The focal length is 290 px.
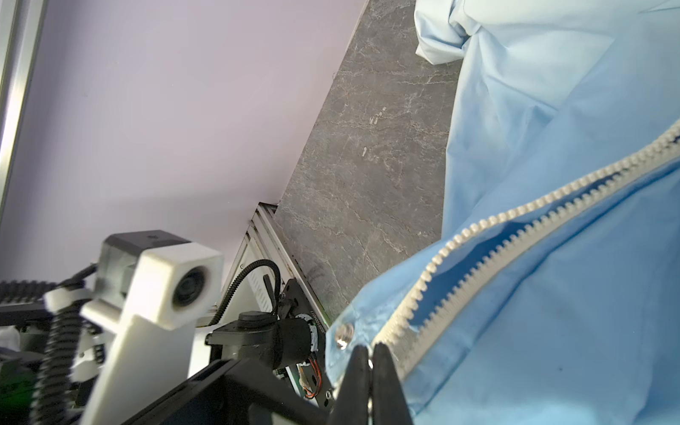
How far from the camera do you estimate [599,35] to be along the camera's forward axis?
19.8cm

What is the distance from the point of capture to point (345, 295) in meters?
0.432

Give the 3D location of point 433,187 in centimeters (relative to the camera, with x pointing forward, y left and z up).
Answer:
(34.2, -11.7, 2.9)

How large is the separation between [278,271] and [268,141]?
24.5 cm

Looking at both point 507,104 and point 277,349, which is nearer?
point 507,104

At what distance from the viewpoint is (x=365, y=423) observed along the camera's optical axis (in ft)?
0.209

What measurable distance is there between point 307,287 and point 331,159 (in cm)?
21.0

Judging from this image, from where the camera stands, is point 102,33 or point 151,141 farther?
point 151,141

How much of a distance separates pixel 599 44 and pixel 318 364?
1.545 feet

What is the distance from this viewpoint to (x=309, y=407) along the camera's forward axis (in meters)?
0.129

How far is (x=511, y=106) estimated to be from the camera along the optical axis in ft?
0.881

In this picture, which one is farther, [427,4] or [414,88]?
[414,88]

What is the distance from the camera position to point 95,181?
0.499 metres

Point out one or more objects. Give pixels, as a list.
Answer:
- zipper (530, 208)

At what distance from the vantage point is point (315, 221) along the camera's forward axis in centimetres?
51.3

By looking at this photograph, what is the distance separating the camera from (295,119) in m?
0.593

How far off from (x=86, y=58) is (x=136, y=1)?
0.100 m

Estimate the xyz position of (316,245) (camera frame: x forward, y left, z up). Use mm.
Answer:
(503, 37, -52)
